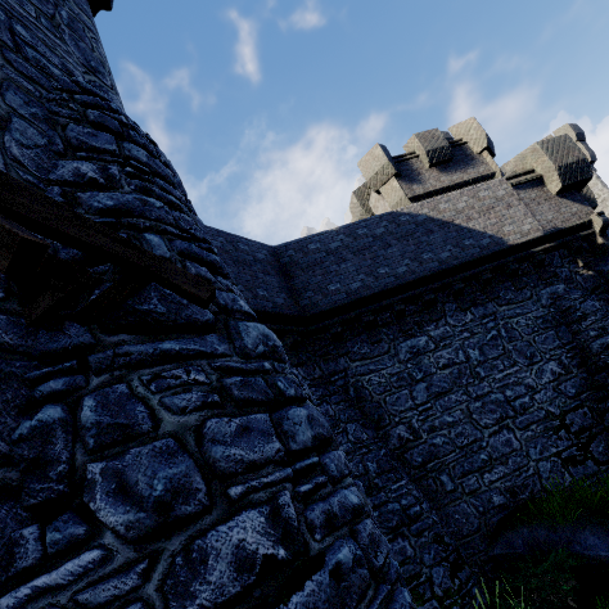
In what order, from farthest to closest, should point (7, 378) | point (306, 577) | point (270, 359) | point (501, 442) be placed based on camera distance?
point (501, 442) → point (270, 359) → point (7, 378) → point (306, 577)

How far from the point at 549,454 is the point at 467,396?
2.52 meters

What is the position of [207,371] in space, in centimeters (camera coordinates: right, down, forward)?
(-80, 57, 339)

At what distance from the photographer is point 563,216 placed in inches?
531

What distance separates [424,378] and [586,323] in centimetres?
513

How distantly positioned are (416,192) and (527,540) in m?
15.0

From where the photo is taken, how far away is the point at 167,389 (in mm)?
3090

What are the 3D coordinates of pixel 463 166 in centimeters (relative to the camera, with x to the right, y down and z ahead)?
(766, -651, 2022)

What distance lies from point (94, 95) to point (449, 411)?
9.99 meters

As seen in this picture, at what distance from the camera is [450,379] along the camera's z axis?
36.5 feet

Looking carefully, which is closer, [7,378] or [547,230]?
[7,378]

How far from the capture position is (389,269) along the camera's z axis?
482 inches

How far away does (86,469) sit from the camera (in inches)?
102

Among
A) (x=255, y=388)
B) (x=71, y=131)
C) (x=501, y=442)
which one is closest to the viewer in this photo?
(x=255, y=388)

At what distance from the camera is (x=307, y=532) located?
289 cm

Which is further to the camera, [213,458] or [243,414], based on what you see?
[243,414]

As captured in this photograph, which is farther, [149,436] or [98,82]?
[98,82]

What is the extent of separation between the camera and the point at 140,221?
178 inches

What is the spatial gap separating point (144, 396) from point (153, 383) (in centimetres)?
13

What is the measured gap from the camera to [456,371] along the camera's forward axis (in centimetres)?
1125

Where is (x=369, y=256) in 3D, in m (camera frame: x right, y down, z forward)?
(1.96, -1.38, 12.45)

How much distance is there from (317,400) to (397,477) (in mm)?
2699

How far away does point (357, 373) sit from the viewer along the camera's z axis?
11165 millimetres
